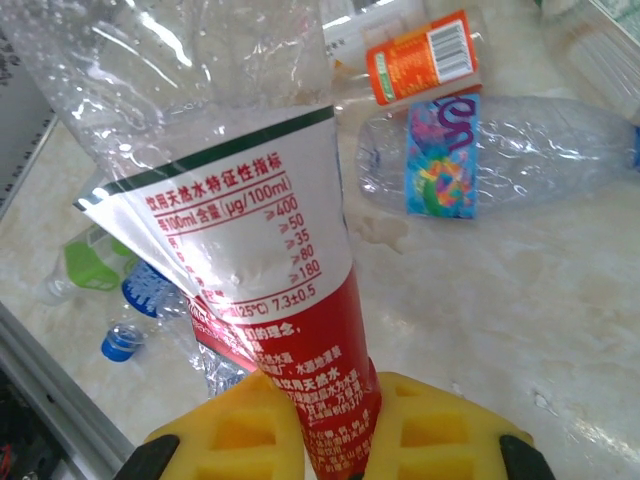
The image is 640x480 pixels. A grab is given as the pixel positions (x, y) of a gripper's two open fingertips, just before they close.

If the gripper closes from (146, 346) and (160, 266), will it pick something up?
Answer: No

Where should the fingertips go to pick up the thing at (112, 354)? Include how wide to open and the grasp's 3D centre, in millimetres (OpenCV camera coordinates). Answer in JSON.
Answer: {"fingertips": [[117, 381], [136, 301]], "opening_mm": 78, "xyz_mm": [-191, 95, 387]}

